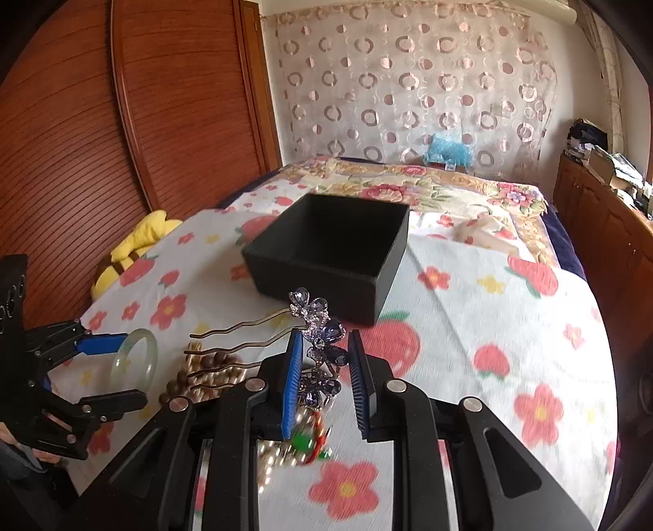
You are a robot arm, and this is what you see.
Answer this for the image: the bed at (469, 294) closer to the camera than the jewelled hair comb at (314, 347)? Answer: no
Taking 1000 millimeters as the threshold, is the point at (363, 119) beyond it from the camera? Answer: yes
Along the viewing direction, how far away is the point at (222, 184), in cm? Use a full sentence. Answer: From the viewpoint of this photo, the point at (222, 184) is 107.0 centimeters away.
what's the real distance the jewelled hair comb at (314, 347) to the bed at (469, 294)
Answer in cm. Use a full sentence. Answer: A straight line from the jewelled hair comb at (314, 347) to the bed at (469, 294) would be 17.7 centimeters long.
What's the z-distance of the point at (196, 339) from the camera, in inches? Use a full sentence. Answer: The z-distance from the camera to the point at (196, 339) is 8.6 inches.
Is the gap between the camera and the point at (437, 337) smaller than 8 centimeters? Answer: no
